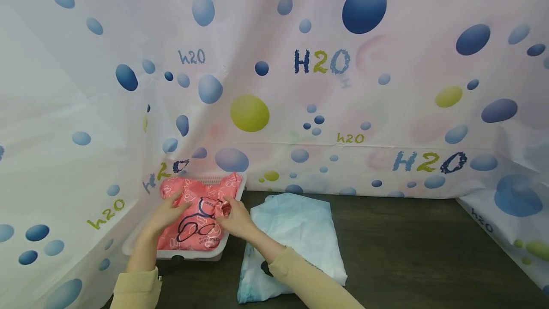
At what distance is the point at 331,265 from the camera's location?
0.496m

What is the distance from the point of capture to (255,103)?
582 millimetres

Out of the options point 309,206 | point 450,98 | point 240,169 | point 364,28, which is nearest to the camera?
point 364,28

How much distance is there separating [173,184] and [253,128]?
1.065 feet

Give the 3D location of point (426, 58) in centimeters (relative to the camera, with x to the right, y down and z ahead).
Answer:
(34.4, -24.1, 45.9)

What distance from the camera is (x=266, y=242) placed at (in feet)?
1.361

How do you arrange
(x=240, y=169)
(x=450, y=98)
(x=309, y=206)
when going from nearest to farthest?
(x=450, y=98), (x=309, y=206), (x=240, y=169)

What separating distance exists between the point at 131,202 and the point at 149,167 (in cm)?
13.1

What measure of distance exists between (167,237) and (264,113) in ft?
1.491

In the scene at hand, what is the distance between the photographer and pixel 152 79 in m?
0.535

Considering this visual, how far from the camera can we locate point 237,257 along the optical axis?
593 mm

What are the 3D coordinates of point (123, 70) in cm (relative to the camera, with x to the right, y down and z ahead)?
(-33.0, -20.2, 43.9)

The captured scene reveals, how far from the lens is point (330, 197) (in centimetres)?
75.6

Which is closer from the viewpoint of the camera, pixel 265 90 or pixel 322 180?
pixel 265 90

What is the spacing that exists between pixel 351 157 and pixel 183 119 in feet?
1.778

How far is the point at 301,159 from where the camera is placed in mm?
678

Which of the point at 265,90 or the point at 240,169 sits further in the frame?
the point at 240,169

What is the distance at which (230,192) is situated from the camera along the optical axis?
642mm

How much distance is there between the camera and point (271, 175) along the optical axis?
738 mm

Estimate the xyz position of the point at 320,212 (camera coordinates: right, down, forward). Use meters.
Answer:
(0.143, 0.204, 0.642)

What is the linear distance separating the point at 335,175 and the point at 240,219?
389 millimetres

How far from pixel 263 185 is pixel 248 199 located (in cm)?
9.0

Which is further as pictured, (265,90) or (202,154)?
(202,154)
